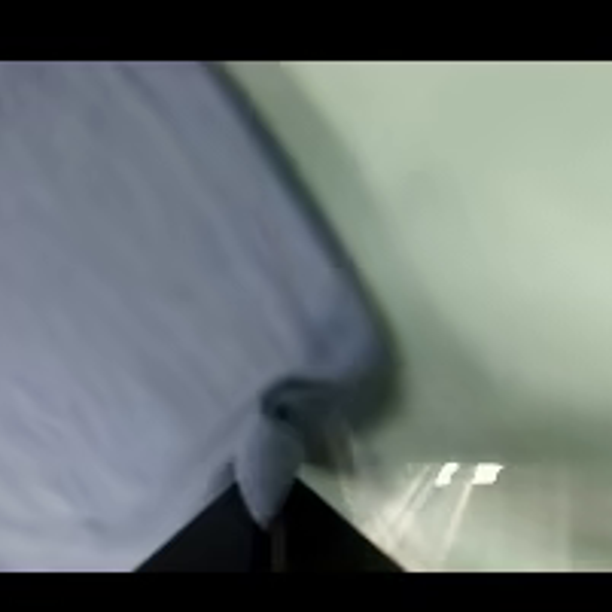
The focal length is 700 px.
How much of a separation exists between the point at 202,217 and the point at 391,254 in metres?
0.045

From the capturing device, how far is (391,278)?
0.137 metres

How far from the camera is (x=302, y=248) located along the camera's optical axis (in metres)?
0.145

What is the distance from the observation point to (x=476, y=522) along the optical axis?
158mm

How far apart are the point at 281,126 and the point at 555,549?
0.104m

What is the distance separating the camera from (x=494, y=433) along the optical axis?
0.469 ft

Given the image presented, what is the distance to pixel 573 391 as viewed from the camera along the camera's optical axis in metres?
0.129

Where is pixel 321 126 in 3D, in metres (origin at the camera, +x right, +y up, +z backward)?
(0.003, 0.032, -0.128)

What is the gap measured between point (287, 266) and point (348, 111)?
0.038 m

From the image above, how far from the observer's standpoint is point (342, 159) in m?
0.128

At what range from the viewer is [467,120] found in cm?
11.3

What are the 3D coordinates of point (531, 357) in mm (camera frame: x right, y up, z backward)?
(41, -10, -130)

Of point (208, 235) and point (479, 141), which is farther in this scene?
point (208, 235)

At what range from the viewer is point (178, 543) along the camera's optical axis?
13.7 centimetres

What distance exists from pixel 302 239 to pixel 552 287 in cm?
4.9

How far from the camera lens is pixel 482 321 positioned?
5.15 inches

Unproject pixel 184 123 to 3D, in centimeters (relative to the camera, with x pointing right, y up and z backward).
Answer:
(-2.5, 3.7, -14.4)

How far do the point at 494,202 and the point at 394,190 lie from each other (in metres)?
0.018

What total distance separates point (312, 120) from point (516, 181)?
0.038 m
